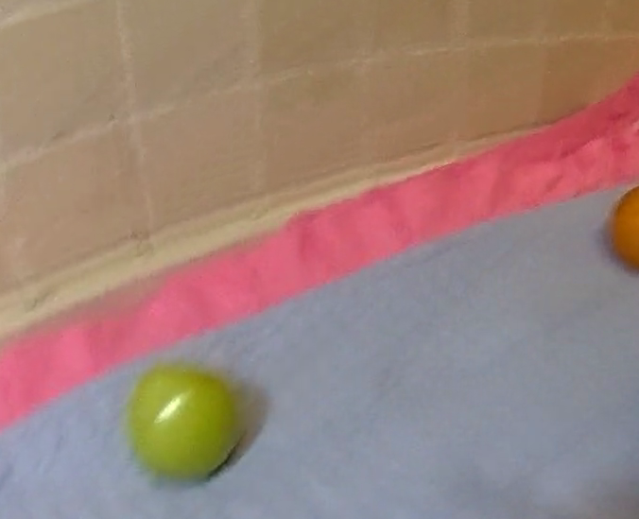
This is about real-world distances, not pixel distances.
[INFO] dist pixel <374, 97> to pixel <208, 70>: 11.9cm.
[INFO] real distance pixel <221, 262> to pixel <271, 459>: 14.9cm.
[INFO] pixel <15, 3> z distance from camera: 33.1cm.
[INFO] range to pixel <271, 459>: 30.6cm.
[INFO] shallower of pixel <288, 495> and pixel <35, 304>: Pixel <288, 495>.
